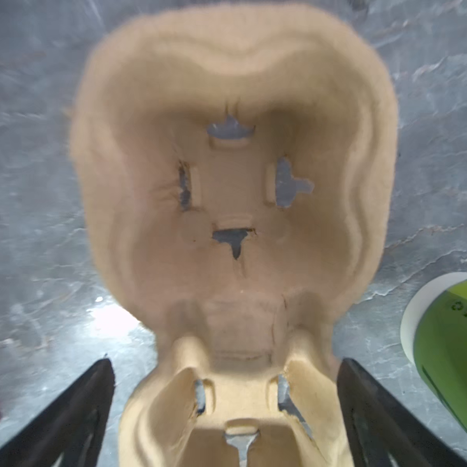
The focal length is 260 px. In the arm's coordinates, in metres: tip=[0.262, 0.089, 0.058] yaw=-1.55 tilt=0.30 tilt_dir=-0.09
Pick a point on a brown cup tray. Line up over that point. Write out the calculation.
Brown cup tray: at (231, 181)
Spot straight below the gripper: (219, 306)
Gap right in the picture: about 0.006 m
Gap up in the picture: about 0.063 m
Picture right, in the arm's axes = (cos(yaw), sin(yaw)) = (cos(-1.55), sin(-1.55)) = (0.021, -1.000)
Picture up, in the arm's axes = (-sin(yaw), cos(yaw)) = (1.000, 0.021)
Move = gap right * picture right + gap up * picture up = 0.006 * (0.021, -1.000) + 0.063 * (1.000, 0.021) = (0.063, -0.005) m
Target = tip + move = (0.262, 0.089) + (0.063, -0.005) = (0.325, 0.084) m
Length of the move = sqrt(0.063^2 + (-0.005)^2) = 0.063 m
Lined up before the move (within 0.02 m)? 0.063 >= 0.02, so no
